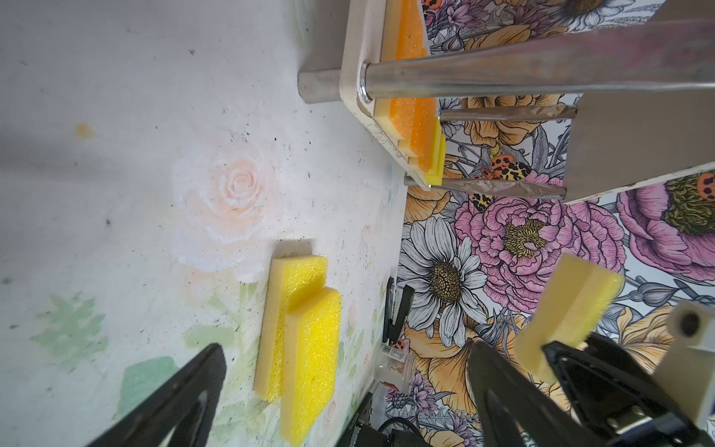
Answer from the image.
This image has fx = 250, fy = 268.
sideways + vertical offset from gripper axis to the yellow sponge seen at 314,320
Left 32 mm / down 89 mm.
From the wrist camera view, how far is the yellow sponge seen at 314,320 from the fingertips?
About 135 mm.
